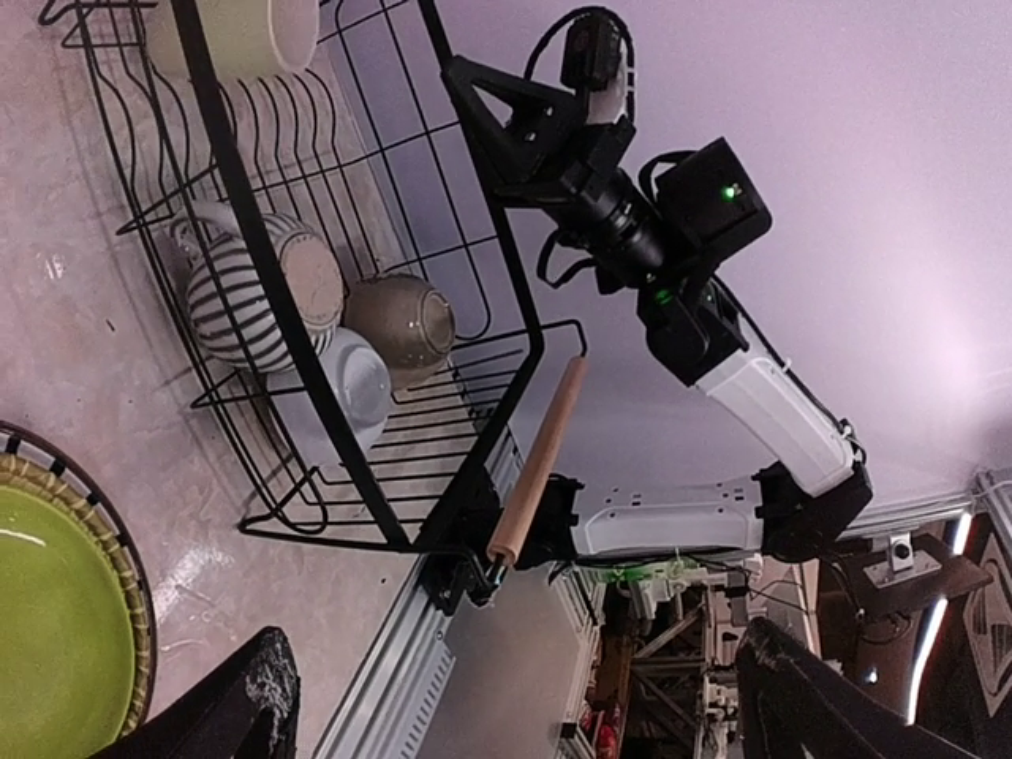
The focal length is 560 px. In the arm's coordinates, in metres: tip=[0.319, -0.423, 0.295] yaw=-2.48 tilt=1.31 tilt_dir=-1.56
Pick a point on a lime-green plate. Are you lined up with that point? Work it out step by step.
Lime-green plate: at (65, 615)
Going straight down, the gripper lands at: (41, 586)
Error right in the picture: about 0.017 m
Error up in the picture: about -0.013 m
Picture right, in the arm's axes = (cos(yaw), sin(yaw)) = (cos(-2.48), sin(-2.48)) = (-0.789, -0.614)
Picture up, in the arm's axes = (-sin(yaw), cos(yaw)) = (0.614, -0.789)
Move = error right * picture right + error up * picture up = 0.017 * (-0.789, -0.614) + (-0.013) * (0.614, -0.789) = (-0.021, 0.000) m
Goal = tip + move = (0.319, -0.423) + (-0.021, 0.000) = (0.298, -0.423) m
Distance to move = sqrt((-0.021)^2 + 0.000^2) = 0.021 m
Lined up (within 0.02 m)? 0.021 >= 0.02, so no
